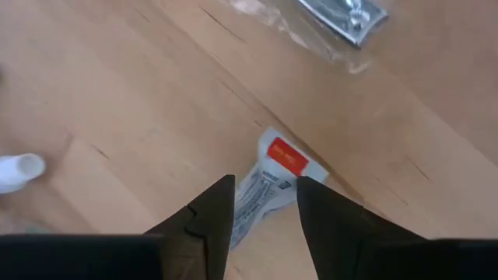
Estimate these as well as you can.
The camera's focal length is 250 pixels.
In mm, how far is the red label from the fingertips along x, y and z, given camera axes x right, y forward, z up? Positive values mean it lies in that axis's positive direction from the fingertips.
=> [6, 4, 12]
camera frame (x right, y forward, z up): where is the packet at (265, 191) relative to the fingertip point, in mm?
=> [-3, 2, -4]
